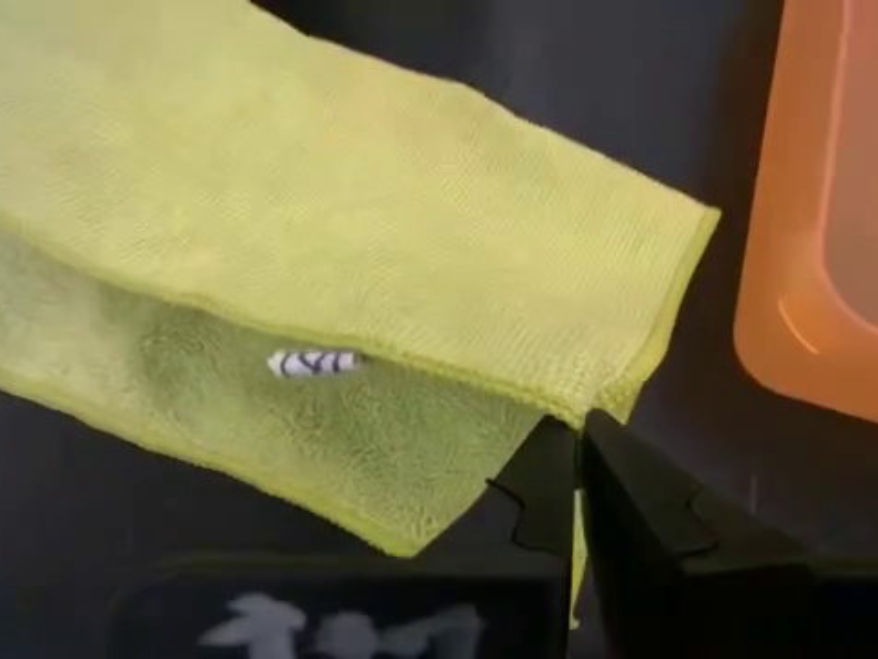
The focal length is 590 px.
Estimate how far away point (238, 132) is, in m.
0.189
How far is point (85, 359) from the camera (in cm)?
17.1
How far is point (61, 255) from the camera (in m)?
0.167
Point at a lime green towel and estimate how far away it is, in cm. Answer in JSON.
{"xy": [227, 194], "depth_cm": 17.9}
